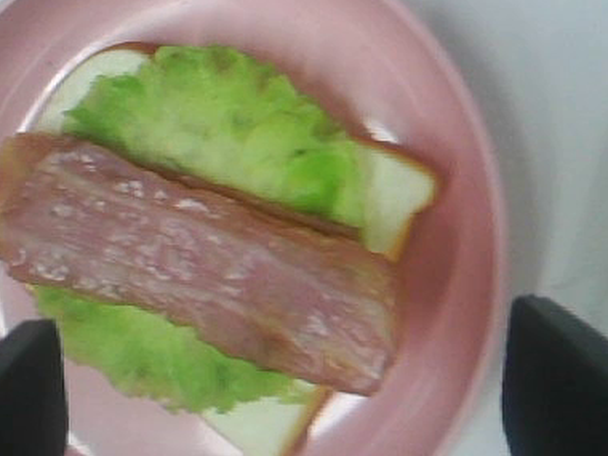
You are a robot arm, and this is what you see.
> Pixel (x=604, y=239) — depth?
Approximately 25.3 cm.
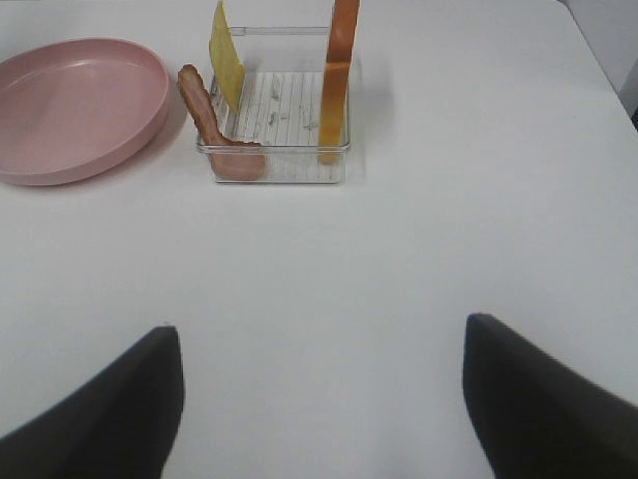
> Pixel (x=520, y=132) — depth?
Approximately 50.6 cm.
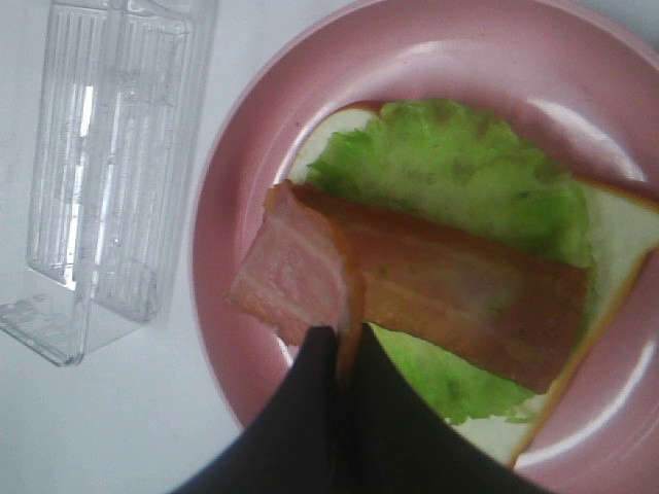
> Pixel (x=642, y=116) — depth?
Approximately 15.7 cm.
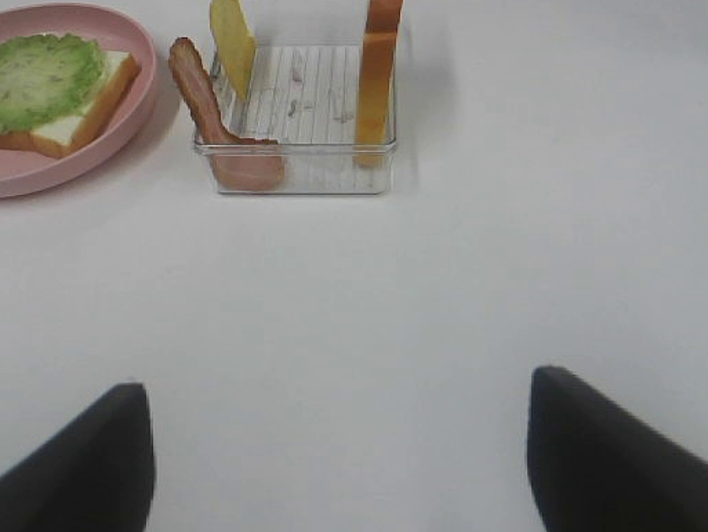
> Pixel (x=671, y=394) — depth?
Approximately 37.6 cm.
